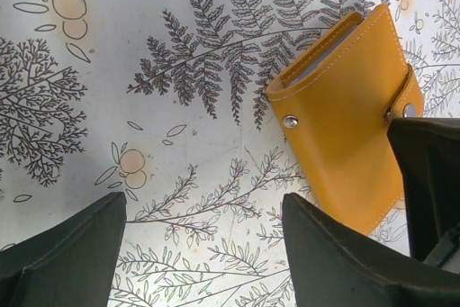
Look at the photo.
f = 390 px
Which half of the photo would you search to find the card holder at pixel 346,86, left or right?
Right
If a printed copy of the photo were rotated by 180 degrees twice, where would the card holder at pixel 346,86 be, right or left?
Right
